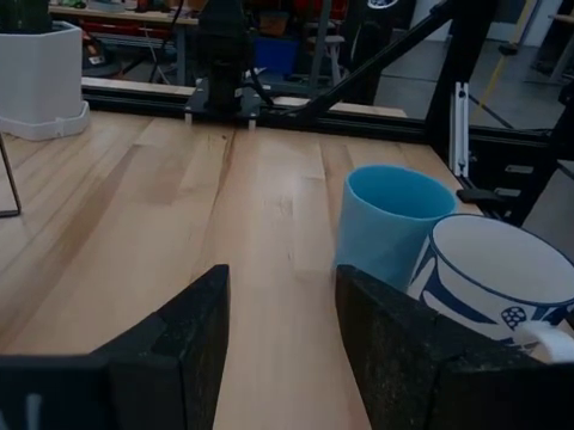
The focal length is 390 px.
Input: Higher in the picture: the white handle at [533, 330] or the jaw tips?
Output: The jaw tips.
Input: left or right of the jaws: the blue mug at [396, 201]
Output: Right.
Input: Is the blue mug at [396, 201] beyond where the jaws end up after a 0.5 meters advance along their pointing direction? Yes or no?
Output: No.
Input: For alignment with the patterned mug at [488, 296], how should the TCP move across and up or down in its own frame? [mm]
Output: Right by 114 millimeters; down by 53 millimeters.
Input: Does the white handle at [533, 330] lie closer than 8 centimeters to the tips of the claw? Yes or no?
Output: No.
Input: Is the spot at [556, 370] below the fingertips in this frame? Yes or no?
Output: Yes.
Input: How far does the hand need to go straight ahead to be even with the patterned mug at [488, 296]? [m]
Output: 0.082 meters.
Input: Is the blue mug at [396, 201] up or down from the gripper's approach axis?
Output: Down.
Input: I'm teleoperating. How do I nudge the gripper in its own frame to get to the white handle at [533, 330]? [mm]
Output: Right by 135 millimeters; down by 67 millimeters; forward by 71 millimeters.
